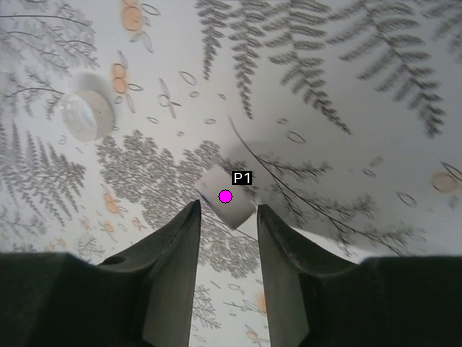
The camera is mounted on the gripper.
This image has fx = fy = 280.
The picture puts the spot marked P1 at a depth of 14.0 cm.
